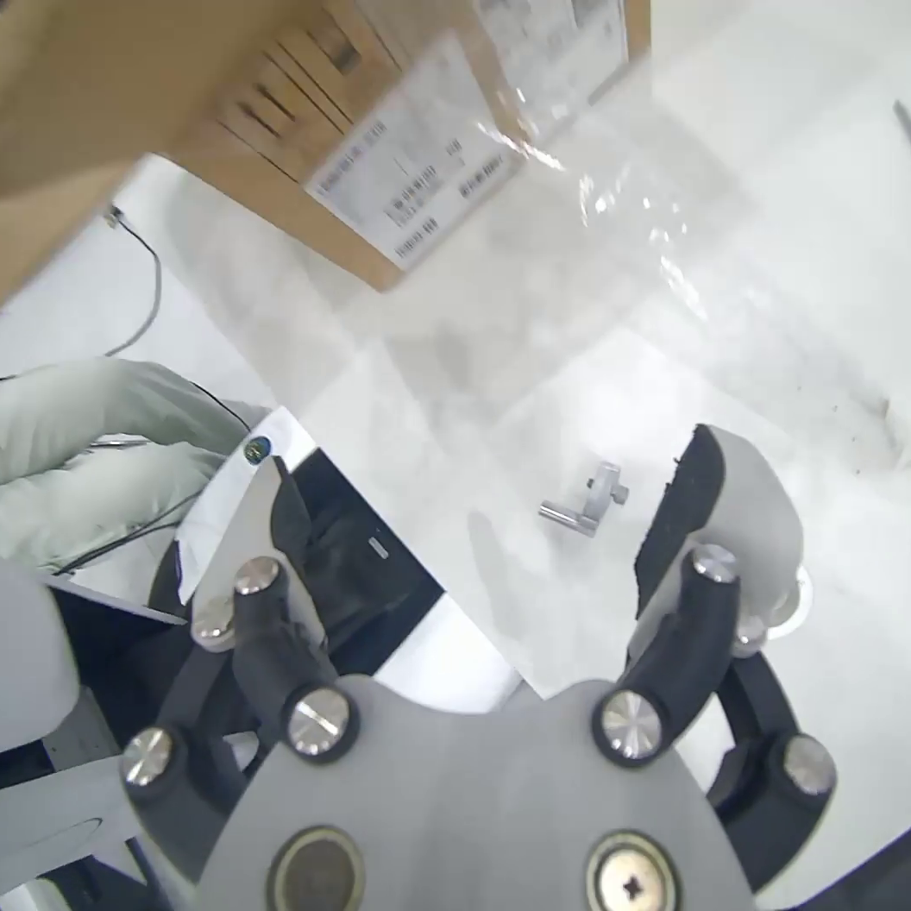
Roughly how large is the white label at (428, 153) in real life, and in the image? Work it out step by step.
Real size ≈ 9.9 cm
Endpoints: (356, 230), (483, 96)
Size in pixels = sqrt((483 - 356)^2 + (230 - 96)^2) = 185 px
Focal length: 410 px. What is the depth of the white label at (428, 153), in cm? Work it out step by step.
Depth = focal length * real size / size in pixels = 410 * 9.9 / 185 = 21.9 cm
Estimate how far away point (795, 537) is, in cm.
8.0
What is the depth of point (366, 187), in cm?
21.6
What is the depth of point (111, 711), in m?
0.467
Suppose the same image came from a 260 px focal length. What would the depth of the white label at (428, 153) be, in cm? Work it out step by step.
Depth = focal length * real size / size in pixels = 260 * 9.9 / 185 = 13.9 cm
